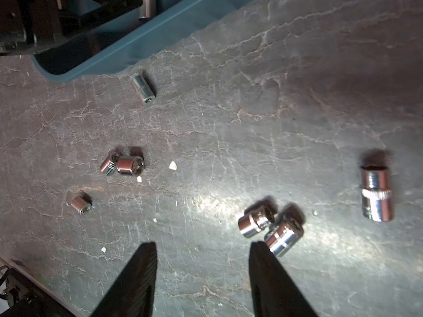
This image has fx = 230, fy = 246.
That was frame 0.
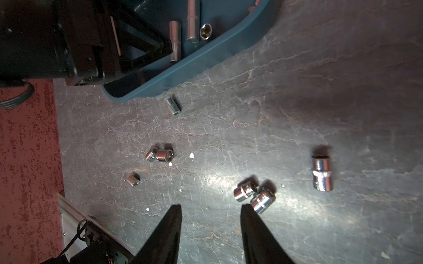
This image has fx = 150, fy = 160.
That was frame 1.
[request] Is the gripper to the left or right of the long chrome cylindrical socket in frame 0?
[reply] left
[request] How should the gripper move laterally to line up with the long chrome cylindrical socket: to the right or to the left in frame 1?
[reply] right
